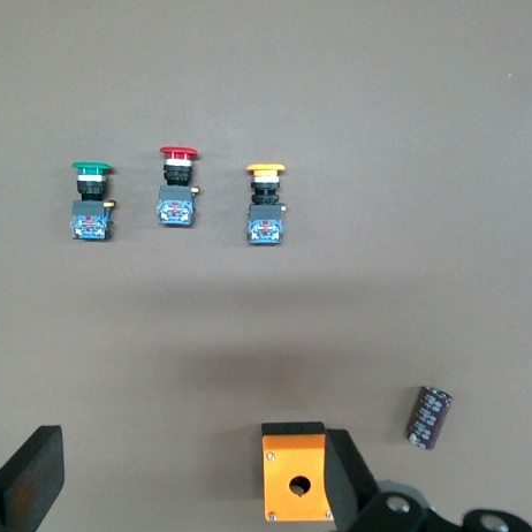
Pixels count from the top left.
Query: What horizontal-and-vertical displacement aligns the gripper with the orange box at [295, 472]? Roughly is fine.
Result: 81 mm to the right, 167 mm down
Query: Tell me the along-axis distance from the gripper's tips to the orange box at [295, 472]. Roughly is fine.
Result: 263 mm
